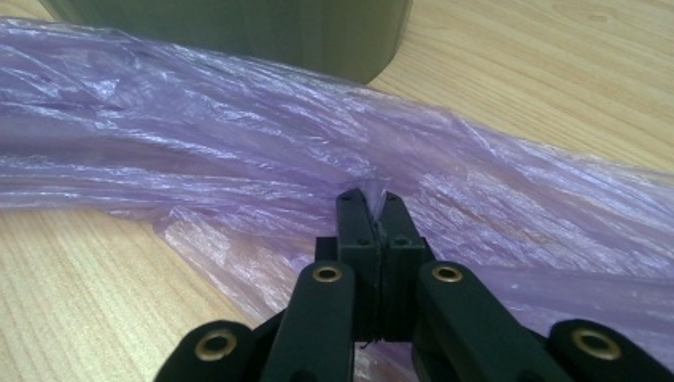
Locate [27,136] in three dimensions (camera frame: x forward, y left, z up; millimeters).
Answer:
(109, 97, 17)

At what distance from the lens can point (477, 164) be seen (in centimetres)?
11.2

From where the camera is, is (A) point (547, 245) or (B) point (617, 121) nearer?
(A) point (547, 245)

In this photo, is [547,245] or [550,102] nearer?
[547,245]

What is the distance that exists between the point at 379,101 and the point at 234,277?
8.4cm

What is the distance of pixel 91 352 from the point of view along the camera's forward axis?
0.309 ft

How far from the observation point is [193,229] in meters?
0.094

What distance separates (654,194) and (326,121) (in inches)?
4.07

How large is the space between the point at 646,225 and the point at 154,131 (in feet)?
0.489

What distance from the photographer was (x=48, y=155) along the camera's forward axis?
0.109 metres

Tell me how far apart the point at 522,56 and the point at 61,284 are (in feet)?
0.688

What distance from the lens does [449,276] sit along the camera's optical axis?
0.070 meters

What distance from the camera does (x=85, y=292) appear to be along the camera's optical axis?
0.104 metres

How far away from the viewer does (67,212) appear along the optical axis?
0.099m

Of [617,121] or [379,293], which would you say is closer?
[379,293]

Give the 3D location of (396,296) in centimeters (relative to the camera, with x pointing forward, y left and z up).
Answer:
(7.6, -1.3, -2.3)

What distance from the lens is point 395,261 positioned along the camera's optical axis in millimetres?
74
